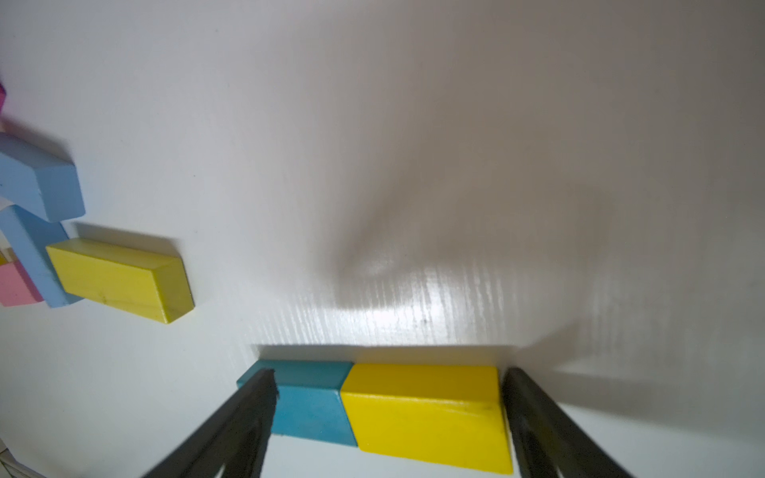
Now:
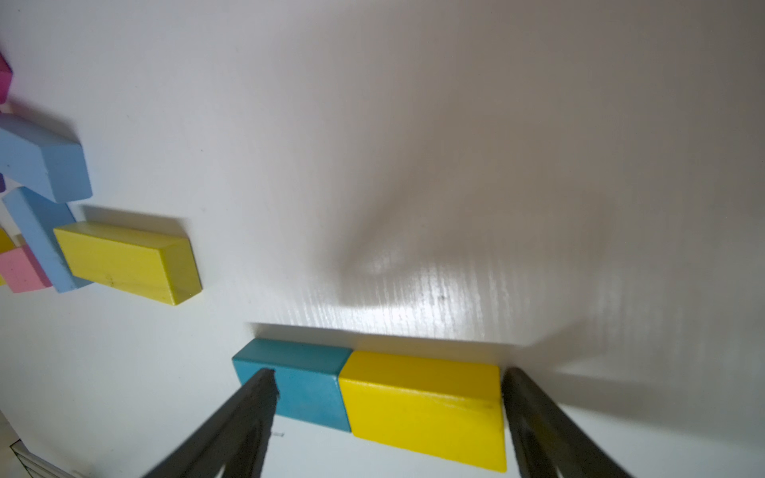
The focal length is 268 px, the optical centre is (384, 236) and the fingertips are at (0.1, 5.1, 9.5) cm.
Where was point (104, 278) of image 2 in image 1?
[96, 296]
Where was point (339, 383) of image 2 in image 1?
[342, 398]
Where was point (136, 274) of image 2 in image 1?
[129, 293]
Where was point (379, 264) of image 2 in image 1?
[377, 275]
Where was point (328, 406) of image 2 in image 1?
[333, 422]
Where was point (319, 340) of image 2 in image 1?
[320, 356]
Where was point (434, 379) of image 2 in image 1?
[433, 386]
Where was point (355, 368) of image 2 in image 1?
[357, 381]
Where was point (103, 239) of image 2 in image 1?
[96, 259]
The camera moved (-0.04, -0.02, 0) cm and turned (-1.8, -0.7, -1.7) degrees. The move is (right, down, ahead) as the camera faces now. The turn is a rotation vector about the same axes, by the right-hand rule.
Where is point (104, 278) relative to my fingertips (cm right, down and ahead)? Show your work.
In image 1: (96, 296)
Lens distortion: small
With the camera's turn undone = (96, 296) rotated by (1.8, 0.7, 1.7) degrees = (103, 278)
Shift in x = 103 - 104 = -1 px, too small to triangulate
Estimated depth ≈ 13.8 cm
Right of the camera ≈ -14.5 cm
Down from the camera ≈ 2.0 cm
From the fingertips = (right, down, depth) - fingertips = (-14.5, 2.0, 13.8) - (0.1, 5.1, 9.5) = (-14.6, -3.1, 4.3) cm
Would closing now pinch that exact spot? no
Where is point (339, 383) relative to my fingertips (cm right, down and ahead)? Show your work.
In image 1: (342, 398)
Lens distortion: small
With the camera's turn undone = (342, 398) rotated by (1.8, 0.7, 1.7) degrees = (342, 385)
Shift in x = 342 - 339 = 3 px, too small to triangulate
Estimated depth ≈ 10.3 cm
Right of the camera ≈ -1.7 cm
Down from the camera ≈ 5.3 cm
From the fingertips = (right, down, depth) - fingertips = (-1.7, 5.3, 10.3) - (0.1, 5.1, 9.5) = (-1.8, 0.2, 0.8) cm
Would closing now pinch that exact spot? maybe
